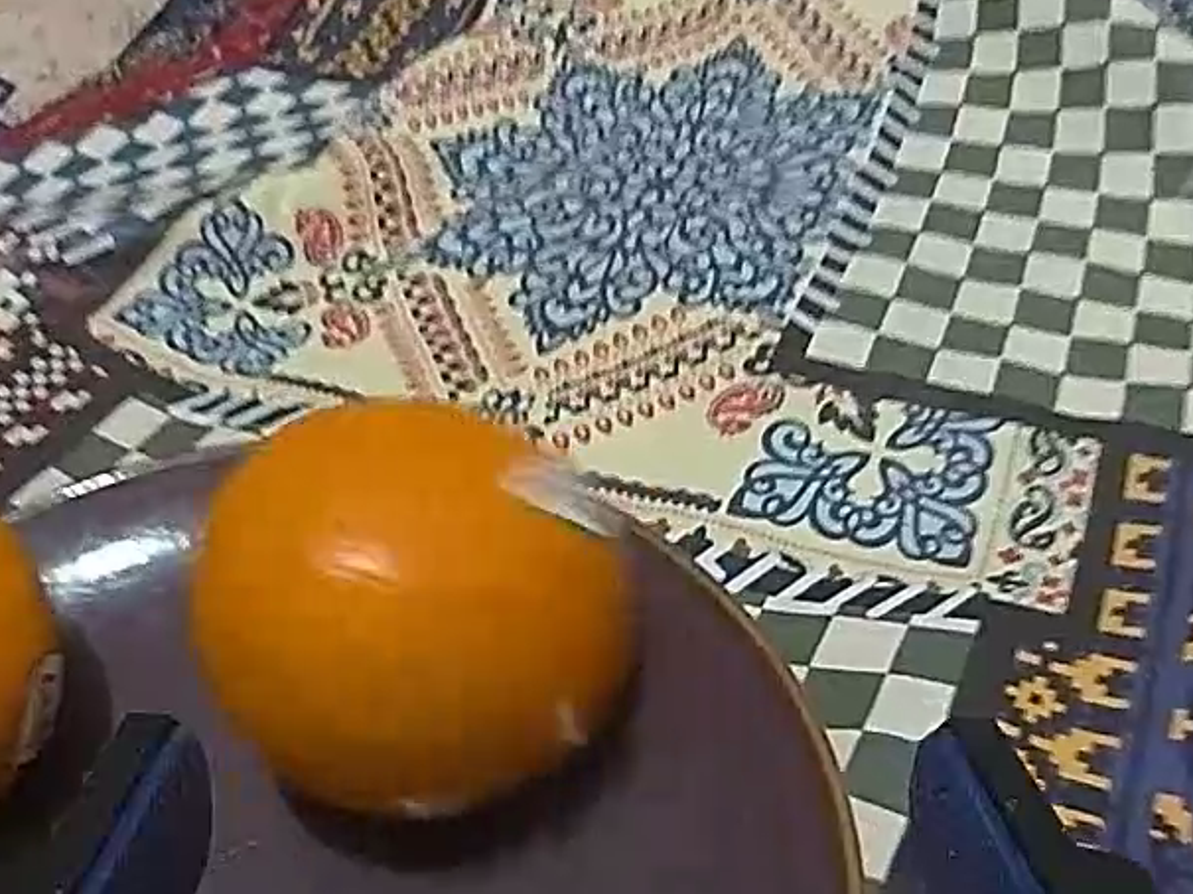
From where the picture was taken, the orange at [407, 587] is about 7 in away.
